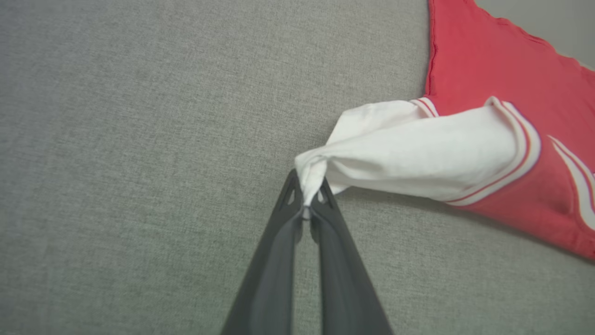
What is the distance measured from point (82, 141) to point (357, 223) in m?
0.162

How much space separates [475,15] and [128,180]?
41.0 cm

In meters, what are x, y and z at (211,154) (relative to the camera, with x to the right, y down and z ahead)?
(-0.050, -0.003, 0.132)

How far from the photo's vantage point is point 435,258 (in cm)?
14.1

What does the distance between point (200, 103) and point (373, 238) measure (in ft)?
0.445

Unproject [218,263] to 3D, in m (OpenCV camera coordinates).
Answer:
(-0.040, 0.053, 0.115)

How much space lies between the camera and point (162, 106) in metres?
0.136

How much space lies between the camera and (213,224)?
4.73 inches

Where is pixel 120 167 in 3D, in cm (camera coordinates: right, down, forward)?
(-9.5, 0.4, 11.9)

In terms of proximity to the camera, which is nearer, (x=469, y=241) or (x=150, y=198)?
(x=150, y=198)

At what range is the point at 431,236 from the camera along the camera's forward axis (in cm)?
14.5

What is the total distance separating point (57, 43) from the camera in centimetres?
13.9

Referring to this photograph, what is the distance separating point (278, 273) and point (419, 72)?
21.0 centimetres

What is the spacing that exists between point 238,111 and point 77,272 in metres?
0.116

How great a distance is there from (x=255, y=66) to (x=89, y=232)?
0.137 m

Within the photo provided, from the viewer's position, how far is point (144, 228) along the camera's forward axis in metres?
0.113

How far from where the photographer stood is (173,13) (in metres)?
0.168

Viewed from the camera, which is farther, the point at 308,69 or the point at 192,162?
the point at 308,69

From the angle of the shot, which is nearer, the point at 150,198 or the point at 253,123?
the point at 150,198

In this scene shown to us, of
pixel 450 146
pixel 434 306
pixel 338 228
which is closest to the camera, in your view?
pixel 338 228

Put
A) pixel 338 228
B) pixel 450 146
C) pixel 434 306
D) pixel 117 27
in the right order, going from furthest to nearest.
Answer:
pixel 117 27
pixel 434 306
pixel 450 146
pixel 338 228

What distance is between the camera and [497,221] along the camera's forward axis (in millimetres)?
159

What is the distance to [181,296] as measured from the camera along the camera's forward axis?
0.107m
